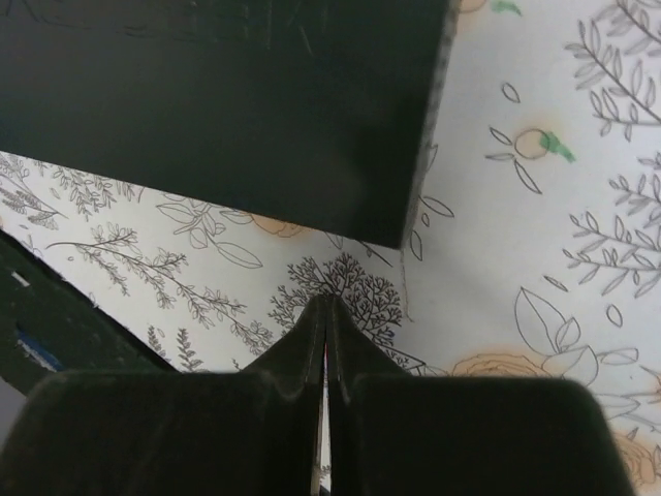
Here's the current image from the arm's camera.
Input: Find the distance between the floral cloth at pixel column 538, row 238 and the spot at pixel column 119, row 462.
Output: 11.7 cm
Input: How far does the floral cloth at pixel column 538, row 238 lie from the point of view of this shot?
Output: 11.7 cm
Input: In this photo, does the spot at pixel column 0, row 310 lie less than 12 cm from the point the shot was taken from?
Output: Nope
